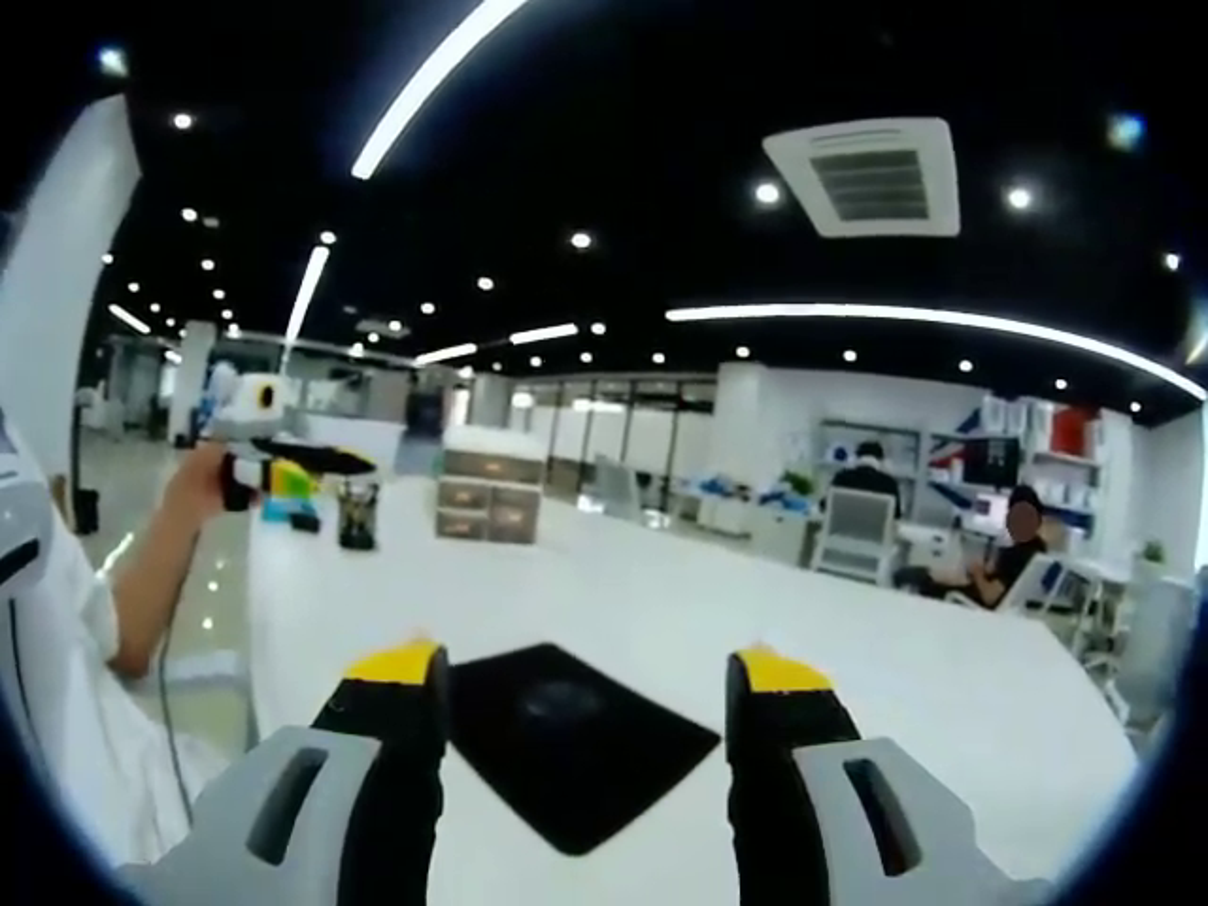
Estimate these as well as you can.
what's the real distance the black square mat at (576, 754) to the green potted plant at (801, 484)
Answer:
Straight line: 311.0 centimeters.
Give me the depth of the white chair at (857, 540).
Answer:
193.5 centimeters from the camera.
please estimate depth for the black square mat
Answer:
27.3 centimeters or so.
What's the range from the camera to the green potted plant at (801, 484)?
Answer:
The green potted plant at (801, 484) sits about 289.8 centimeters away.
